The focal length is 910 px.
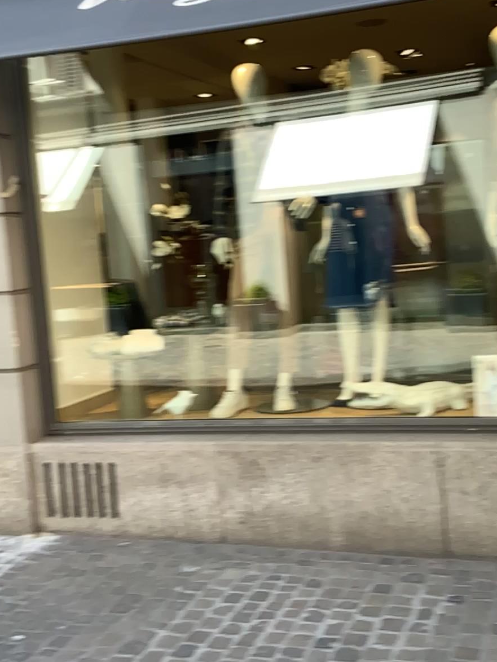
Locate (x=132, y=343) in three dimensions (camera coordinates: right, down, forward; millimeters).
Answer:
(-629, 64, 4961)

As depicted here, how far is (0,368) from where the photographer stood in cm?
483

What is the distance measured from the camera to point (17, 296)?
4.81 metres

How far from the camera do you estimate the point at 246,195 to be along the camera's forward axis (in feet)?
16.2

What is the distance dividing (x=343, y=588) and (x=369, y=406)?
996 mm

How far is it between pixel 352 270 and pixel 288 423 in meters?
0.85

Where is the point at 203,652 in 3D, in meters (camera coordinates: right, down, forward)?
(-0.16, 1.18, 3.39)

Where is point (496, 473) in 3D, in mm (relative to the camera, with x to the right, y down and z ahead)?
(1102, 638, 4014)

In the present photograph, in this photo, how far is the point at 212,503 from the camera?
450 cm

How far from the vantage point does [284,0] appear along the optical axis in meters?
3.55

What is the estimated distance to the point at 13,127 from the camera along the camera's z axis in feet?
15.4

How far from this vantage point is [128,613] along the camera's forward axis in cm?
377

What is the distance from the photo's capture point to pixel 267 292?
4.94 m

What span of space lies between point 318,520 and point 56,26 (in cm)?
254

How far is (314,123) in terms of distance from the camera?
4.85 meters

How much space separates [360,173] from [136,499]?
2027mm
